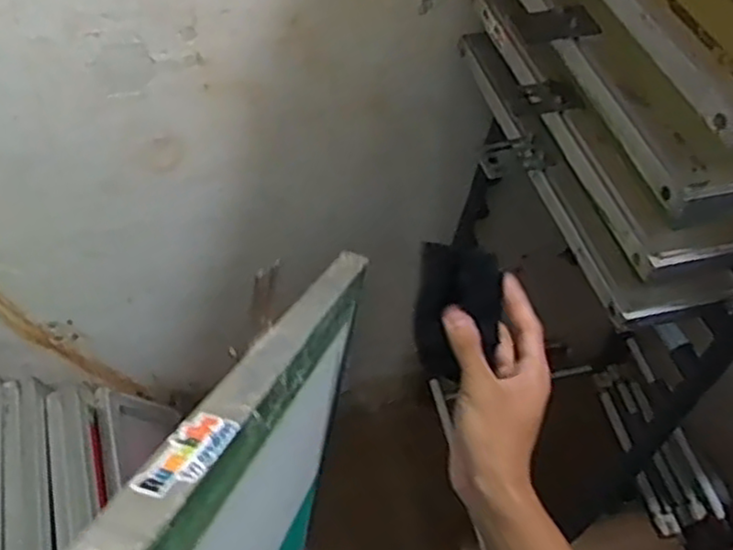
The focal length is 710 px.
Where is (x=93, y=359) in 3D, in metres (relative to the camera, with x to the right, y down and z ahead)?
(-0.537, 0.166, 1.371)

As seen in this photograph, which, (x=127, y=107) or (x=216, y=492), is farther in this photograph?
(x=127, y=107)

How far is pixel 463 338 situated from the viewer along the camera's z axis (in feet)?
1.687

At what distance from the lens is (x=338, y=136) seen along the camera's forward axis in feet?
3.709

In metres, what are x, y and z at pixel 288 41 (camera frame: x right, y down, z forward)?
(-0.106, -0.316, 0.964)

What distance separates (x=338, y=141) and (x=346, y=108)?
0.215ft

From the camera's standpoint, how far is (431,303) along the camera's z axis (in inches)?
20.56

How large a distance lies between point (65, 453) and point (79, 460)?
0.028 meters

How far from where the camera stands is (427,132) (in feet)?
3.757

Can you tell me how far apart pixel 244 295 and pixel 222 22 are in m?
0.540

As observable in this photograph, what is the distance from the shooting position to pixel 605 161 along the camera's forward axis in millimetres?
736

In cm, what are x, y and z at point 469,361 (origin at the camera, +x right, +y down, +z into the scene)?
(7.2, 6.1, 51.1)

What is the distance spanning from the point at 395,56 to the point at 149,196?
16.92 inches

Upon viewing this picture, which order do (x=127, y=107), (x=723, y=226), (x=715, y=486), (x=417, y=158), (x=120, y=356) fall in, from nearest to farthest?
1. (x=723, y=226)
2. (x=127, y=107)
3. (x=417, y=158)
4. (x=120, y=356)
5. (x=715, y=486)

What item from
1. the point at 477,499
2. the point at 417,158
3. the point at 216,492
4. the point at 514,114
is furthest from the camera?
the point at 417,158

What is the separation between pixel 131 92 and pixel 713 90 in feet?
2.321

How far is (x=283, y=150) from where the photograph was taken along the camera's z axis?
112.2cm

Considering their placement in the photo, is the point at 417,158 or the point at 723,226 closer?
the point at 723,226

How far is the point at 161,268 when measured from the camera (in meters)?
1.223

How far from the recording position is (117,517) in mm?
279

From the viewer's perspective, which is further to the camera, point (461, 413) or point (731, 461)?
point (731, 461)

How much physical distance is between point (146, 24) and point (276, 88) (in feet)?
0.705

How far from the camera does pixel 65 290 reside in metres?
1.211
